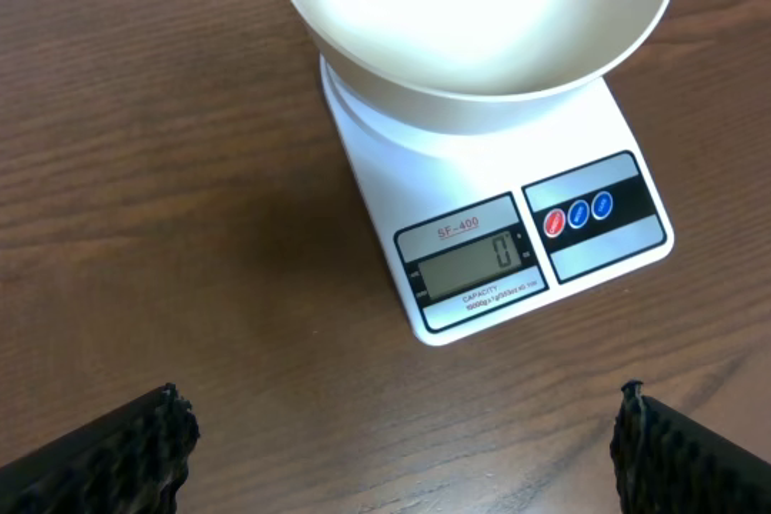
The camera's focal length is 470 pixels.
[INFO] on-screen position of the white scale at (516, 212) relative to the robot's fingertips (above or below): above
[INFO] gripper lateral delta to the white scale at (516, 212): right by 57 mm
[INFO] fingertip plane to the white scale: 160 mm
